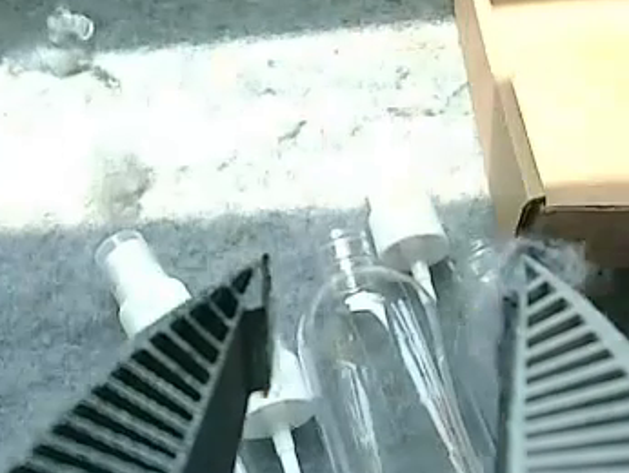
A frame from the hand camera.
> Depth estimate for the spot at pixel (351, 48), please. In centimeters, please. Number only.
32.3
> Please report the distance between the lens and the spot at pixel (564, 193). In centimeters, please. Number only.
28.0
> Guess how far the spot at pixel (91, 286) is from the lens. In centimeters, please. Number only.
27.0
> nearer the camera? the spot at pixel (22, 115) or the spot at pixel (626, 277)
spot at pixel (626, 277)
